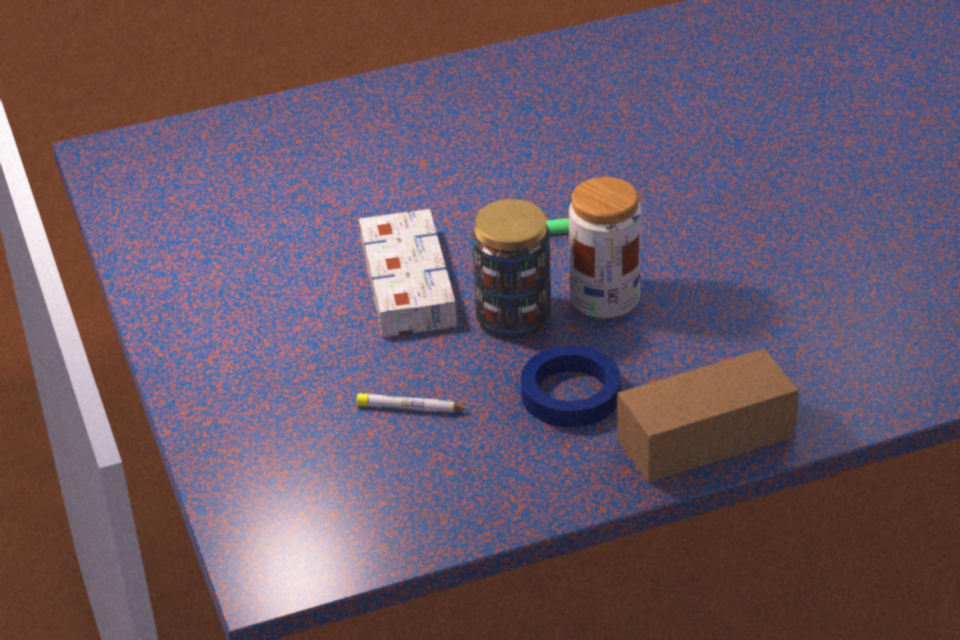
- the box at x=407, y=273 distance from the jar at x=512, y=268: 0.16 m
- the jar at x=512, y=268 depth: 2.18 m
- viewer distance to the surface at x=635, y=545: 3.02 m
